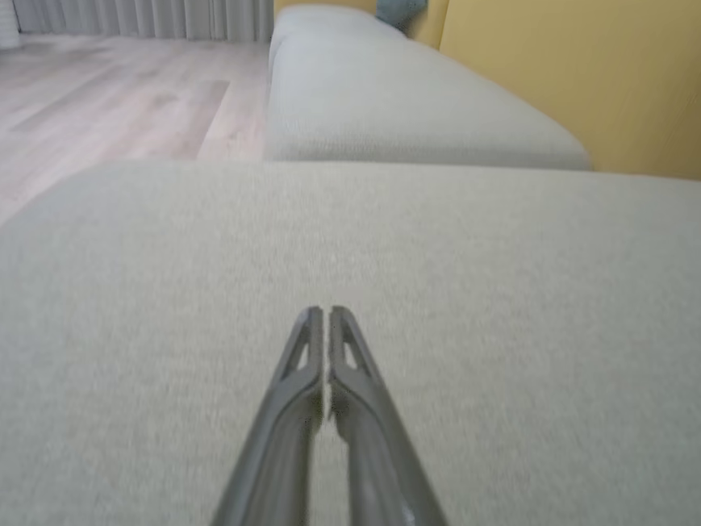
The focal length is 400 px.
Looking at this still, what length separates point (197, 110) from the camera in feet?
5.684

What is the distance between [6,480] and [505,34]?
1285 millimetres

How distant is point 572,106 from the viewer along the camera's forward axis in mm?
820

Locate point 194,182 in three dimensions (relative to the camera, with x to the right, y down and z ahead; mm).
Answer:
(-153, -79, 382)

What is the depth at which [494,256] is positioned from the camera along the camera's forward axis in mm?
304

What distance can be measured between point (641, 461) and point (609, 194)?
0.315 meters

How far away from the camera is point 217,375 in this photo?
200 millimetres

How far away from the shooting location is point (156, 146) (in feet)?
4.520

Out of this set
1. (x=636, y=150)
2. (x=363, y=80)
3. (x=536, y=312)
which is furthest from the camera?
(x=363, y=80)

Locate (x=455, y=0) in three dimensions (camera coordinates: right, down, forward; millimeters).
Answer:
(359, -903, 1405)

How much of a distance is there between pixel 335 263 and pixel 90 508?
0.194 metres

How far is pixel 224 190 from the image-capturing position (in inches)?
14.51

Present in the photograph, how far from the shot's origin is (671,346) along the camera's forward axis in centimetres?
24.9

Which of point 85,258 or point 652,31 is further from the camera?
point 652,31

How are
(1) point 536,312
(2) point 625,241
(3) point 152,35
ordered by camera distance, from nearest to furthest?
(1) point 536,312 < (2) point 625,241 < (3) point 152,35

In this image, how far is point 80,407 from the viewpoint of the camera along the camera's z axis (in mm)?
179

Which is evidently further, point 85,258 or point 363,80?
point 363,80

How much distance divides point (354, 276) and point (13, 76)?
8.757 feet

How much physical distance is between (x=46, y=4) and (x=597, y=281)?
424.3 cm

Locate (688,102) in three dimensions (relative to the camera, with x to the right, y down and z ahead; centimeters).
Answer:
(50.7, -24.2, 61.4)

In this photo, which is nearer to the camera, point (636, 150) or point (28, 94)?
point (636, 150)

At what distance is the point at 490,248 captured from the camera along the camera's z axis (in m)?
0.313

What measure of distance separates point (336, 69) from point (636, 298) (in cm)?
80.5
